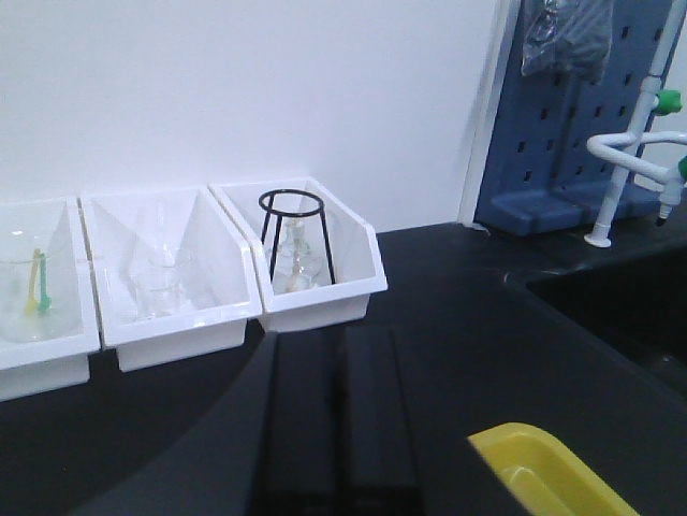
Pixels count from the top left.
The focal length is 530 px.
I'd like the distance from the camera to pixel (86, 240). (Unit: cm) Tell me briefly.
The camera is separated from pixel (86, 240) by 56.9 centimeters.

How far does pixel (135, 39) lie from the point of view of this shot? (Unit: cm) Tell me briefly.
The depth of pixel (135, 39) is 60.7 centimeters.

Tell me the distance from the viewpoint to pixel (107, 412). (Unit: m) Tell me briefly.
Pixel (107, 412) lies at roughly 0.496 meters from the camera.

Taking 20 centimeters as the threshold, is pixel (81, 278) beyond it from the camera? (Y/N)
Y.

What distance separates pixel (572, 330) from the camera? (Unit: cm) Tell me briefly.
Pixel (572, 330) sits 68.8 centimeters from the camera.

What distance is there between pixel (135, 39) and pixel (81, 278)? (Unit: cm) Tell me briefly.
The distance of pixel (135, 39) from pixel (81, 278) is about 28.4 centimeters.

